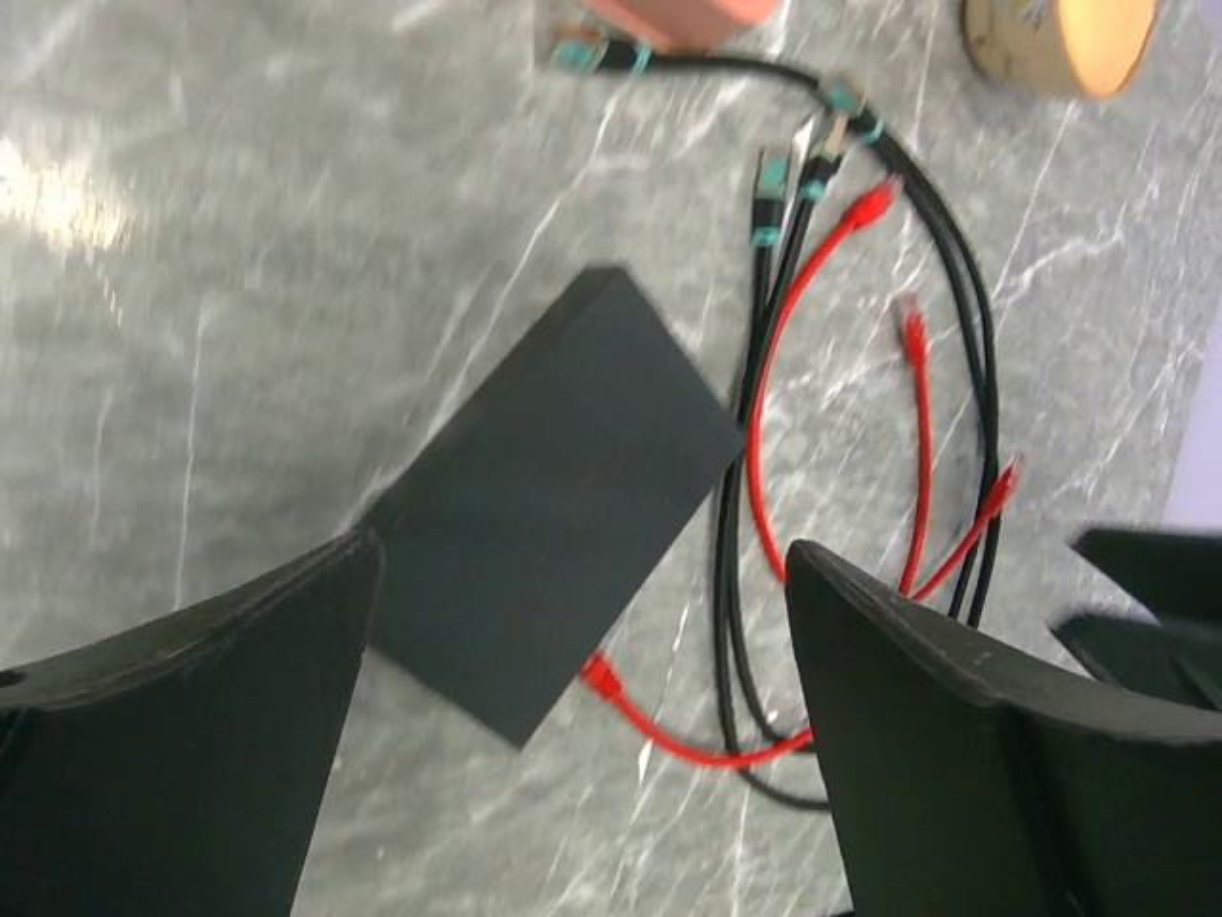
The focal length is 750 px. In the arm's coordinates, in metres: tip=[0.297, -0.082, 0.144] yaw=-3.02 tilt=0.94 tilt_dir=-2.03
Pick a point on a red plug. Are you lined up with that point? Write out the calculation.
Red plug: pixel (875, 201)
Going straight down, the gripper lands at: (361, 471)
Offset right in the picture ≈ 0.254 m
Offset up in the picture ≈ 0.118 m
Picture right, in the arm's axes = (cos(yaw), sin(yaw)) = (cos(-3.02), sin(-3.02)) = (-0.993, -0.121)
Picture up, in the arm's axes = (-sin(yaw), cos(yaw)) = (0.121, -0.993)
Move = offset right * picture right + offset up * picture up = 0.254 * (-0.993, -0.121) + 0.118 * (0.121, -0.993) = (-0.238, -0.148) m
Target = tip + move = (0.297, -0.082) + (-0.238, -0.148) = (0.059, -0.230) m
Length of the move = sqrt((-0.238)^2 + (-0.148)^2) = 0.280 m
Lined up (within 0.02 m)? 0.280 >= 0.02, so no
